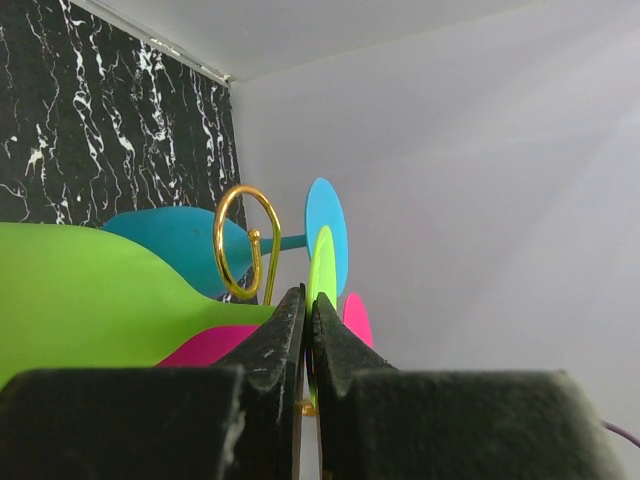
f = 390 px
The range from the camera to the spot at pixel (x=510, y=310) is 719 millimetres.
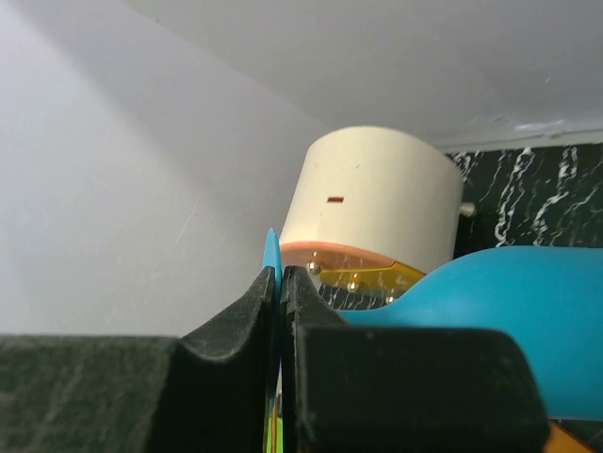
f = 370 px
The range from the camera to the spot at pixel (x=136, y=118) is 662 millimetres.
